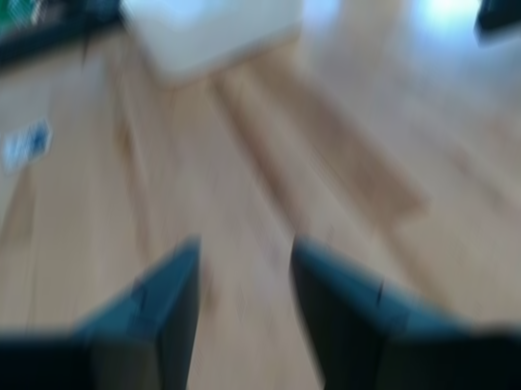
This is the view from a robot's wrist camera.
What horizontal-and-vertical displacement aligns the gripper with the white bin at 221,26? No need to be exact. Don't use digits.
One centimetre to the left and nine centimetres up.

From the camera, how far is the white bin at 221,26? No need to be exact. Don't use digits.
Thirty-six centimetres.

